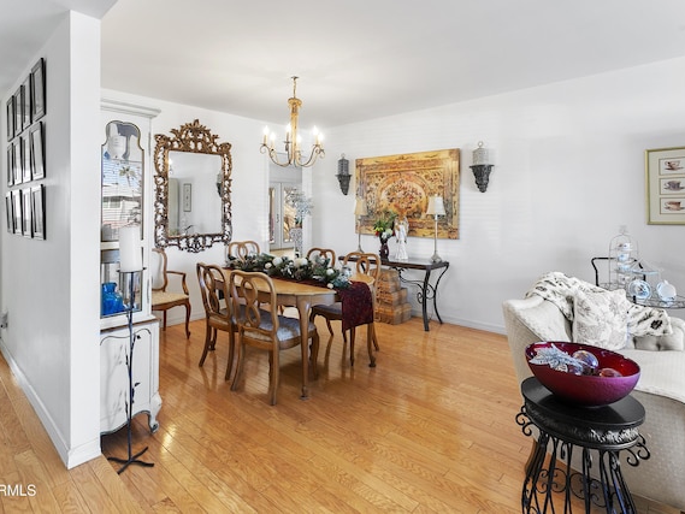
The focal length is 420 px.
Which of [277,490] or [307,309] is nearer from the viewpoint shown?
[277,490]

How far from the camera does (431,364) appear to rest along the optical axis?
364 cm

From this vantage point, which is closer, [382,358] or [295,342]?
[295,342]

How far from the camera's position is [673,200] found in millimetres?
3495

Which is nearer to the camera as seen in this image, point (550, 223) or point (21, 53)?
point (21, 53)

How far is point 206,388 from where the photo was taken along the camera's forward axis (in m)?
3.04

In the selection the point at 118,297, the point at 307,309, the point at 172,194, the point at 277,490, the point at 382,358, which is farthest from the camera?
the point at 172,194

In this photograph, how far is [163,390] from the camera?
298 centimetres

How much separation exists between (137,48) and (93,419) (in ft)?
8.70

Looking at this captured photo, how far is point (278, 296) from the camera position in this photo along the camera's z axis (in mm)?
2916

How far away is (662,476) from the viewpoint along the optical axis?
5.60 ft

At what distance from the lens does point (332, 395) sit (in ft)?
9.79

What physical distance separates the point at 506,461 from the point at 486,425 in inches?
15.2

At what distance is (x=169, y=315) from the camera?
15.7 feet

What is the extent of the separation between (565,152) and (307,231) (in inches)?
142

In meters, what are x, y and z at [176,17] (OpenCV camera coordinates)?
(-1.07, -1.54, 2.65)

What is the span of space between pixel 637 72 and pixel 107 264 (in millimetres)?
4399

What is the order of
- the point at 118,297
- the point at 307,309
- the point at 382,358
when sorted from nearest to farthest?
the point at 118,297, the point at 307,309, the point at 382,358

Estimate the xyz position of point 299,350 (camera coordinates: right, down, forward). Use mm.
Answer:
(-418, 903, 3989)

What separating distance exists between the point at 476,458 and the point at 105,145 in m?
2.62

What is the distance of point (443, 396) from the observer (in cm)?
299

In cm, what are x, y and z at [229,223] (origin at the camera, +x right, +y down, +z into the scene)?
(-143, -43, 523)

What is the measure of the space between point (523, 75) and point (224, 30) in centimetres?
266
